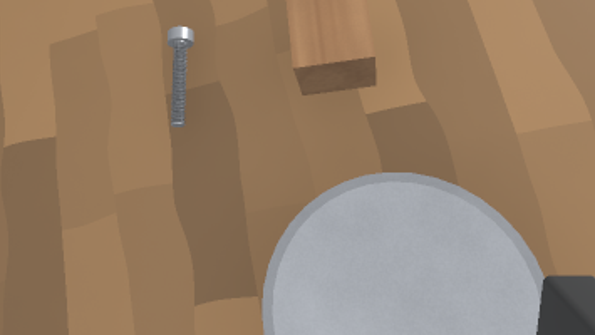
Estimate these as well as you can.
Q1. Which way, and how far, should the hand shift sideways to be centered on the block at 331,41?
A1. right 3.0 cm

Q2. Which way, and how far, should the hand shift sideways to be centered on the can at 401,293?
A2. right 4.6 cm

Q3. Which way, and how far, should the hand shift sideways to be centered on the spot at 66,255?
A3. left 7.3 cm

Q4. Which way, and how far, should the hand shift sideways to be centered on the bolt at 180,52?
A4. left 2.9 cm

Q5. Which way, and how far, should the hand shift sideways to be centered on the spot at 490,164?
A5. right 8.8 cm

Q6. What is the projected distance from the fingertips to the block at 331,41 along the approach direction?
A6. about 11.8 cm

